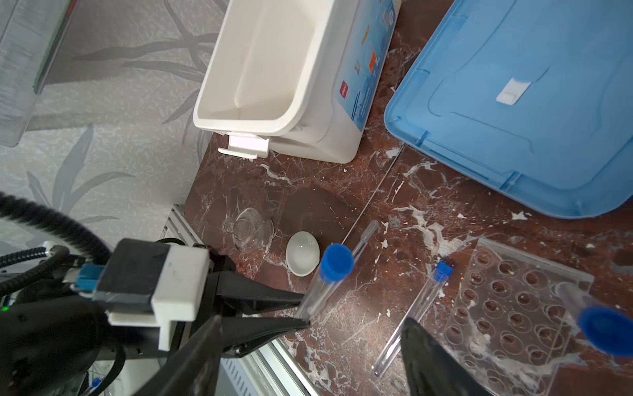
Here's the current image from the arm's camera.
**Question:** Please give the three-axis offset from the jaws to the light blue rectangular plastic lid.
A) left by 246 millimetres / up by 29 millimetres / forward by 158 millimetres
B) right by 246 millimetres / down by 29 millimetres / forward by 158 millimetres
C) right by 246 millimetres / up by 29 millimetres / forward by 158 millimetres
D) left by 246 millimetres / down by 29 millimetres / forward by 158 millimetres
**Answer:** C)

